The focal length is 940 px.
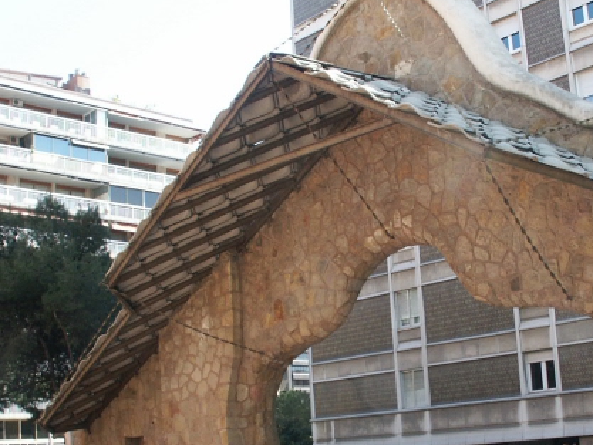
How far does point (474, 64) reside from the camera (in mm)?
9177

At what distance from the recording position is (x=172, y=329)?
12080mm

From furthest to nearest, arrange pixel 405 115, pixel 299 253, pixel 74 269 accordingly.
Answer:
1. pixel 74 269
2. pixel 299 253
3. pixel 405 115

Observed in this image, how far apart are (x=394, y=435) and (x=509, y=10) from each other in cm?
1530

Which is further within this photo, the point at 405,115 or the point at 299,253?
the point at 299,253

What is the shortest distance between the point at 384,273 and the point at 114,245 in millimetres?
20952

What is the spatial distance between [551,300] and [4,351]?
20.7 metres

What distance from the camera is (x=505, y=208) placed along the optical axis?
8694mm

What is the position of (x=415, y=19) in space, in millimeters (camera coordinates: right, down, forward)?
(1264, -2137, 9981)

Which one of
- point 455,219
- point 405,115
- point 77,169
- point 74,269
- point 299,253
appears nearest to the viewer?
point 405,115

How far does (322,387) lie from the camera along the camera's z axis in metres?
36.1

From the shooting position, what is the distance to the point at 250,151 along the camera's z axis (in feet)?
32.4

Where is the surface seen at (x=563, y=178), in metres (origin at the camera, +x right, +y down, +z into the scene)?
(2.04, -0.34, 7.09)

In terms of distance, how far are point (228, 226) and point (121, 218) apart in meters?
42.5

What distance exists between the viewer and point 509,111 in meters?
8.79

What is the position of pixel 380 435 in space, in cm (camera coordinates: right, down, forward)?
(304, 775, 3353)

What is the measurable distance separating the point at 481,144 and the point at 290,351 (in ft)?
15.6

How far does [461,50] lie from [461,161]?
1.16 metres

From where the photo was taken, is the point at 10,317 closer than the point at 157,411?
No

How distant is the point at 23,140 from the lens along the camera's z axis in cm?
5215

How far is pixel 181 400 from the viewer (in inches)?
464

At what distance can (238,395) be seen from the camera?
36.8ft

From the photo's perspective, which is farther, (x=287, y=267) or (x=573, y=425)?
(x=573, y=425)
